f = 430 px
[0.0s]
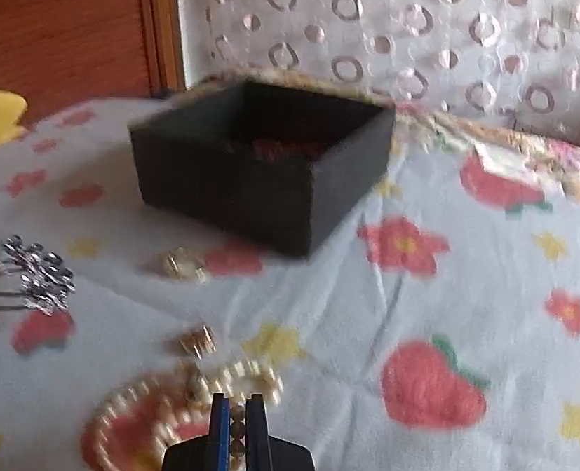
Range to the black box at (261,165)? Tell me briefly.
The camera is 21.3 cm from the black box at (261,165).
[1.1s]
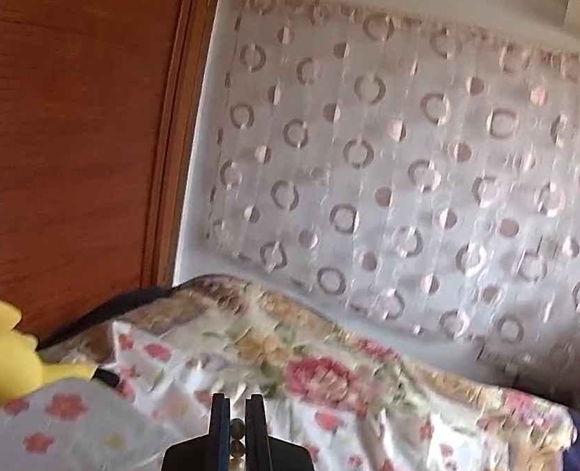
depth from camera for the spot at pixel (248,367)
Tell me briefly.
Roughly 109.8 cm from the viewpoint.
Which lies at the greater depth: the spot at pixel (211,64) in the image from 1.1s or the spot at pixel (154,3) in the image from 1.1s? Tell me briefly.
The spot at pixel (211,64) in the image from 1.1s, I'd say.
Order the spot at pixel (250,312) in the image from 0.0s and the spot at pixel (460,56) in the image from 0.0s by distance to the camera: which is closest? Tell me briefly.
The spot at pixel (250,312) in the image from 0.0s is closer.
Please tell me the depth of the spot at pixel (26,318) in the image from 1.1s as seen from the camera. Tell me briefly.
93.9 cm, roughly.
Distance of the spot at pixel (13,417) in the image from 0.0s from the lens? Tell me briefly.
Close to 14.3 cm.
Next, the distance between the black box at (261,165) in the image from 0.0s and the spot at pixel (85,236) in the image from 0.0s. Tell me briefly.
Looks like 12.5 cm.
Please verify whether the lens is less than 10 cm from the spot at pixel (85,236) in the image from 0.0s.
no
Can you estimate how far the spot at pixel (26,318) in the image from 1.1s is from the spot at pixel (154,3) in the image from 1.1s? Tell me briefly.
My estimate is 94.6 cm.
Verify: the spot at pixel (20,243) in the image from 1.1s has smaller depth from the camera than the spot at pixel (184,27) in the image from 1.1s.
yes
